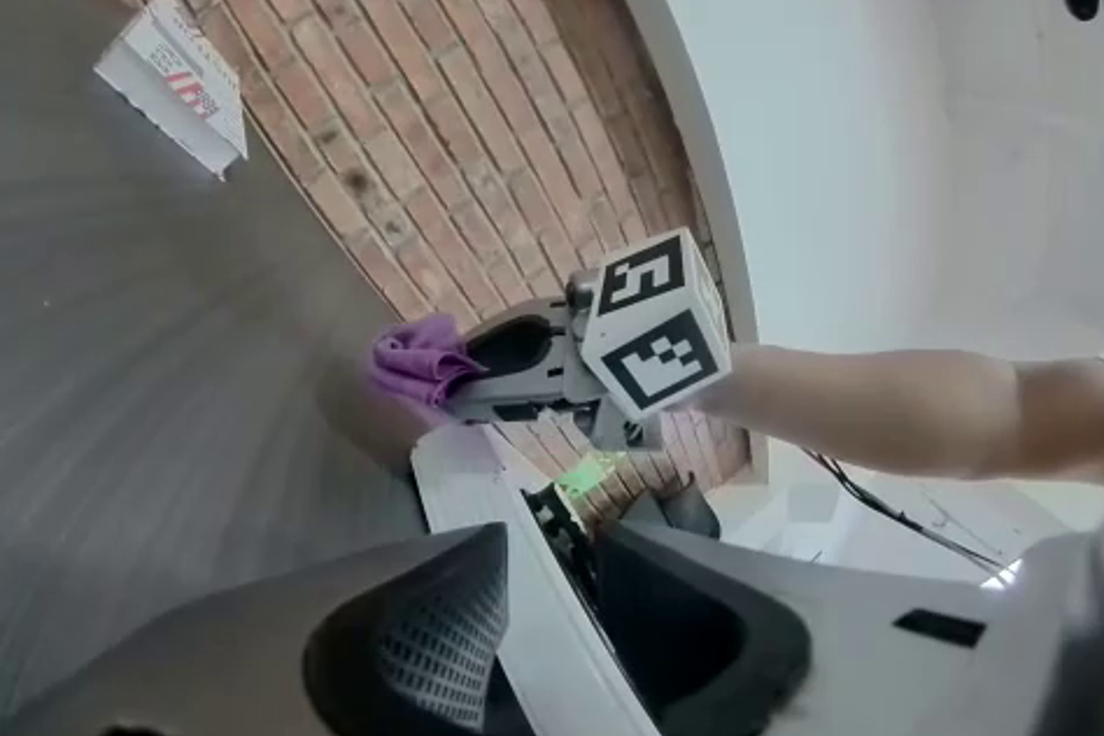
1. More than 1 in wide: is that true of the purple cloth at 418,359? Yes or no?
yes
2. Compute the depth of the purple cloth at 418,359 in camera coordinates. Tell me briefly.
About 8.4 in from the camera.
